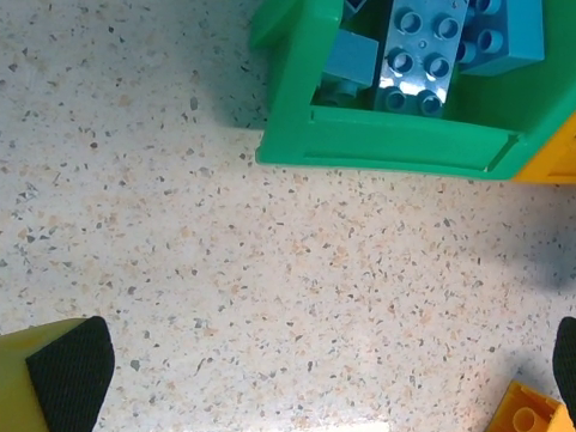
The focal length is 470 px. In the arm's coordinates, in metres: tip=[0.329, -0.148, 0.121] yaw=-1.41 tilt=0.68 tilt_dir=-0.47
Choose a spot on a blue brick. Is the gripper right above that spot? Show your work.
Blue brick: pixel (429, 10)
Going straight down, the gripper lands at: (220, 272)
Gap right in the picture ≈ 0.073 m
Gap up in the picture ≈ 0.106 m
Picture right, in the arm's axes = (cos(yaw), sin(yaw)) = (cos(-1.41), sin(-1.41)) = (0.160, -0.987)
Picture up, in the arm's axes = (-sin(yaw), cos(yaw)) = (0.987, 0.160)
Move = gap right × picture right + gap up × picture up = 0.073 × (0.160, -0.987) + 0.106 × (0.987, 0.160) = (0.116, -0.055) m
New position = tip + move = (0.329, -0.148) + (0.116, -0.055) = (0.445, -0.203) m
Length of the move = √(0.116² + (-0.055)²) = 0.128 m
Lined up (within 0.02 m)? 0.128 ≥ 0.02, so no
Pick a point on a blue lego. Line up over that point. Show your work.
Blue lego: pixel (503, 36)
Going straight down, the gripper lands at: (220, 272)
Gap right in the picture ≈ 0.098 m
Gap up in the picture ≈ 0.094 m
Picture right, in the arm's axes = (cos(yaw), sin(yaw)) = (cos(-1.41), sin(-1.41)) = (0.160, -0.987)
Picture up, in the arm's axes = (-sin(yaw), cos(yaw)) = (0.987, 0.160)
Move = gap right × picture right + gap up × picture up = 0.098 × (0.160, -0.987) + 0.094 × (0.987, 0.160) = (0.108, -0.082) m
New position = tip + move = (0.329, -0.148) + (0.108, -0.082) = (0.437, -0.230) m
Length of the move = √(0.108² + (-0.082)²) = 0.136 m
Already lined up (within 0.02 m)? 0.136 ≥ 0.02, so no
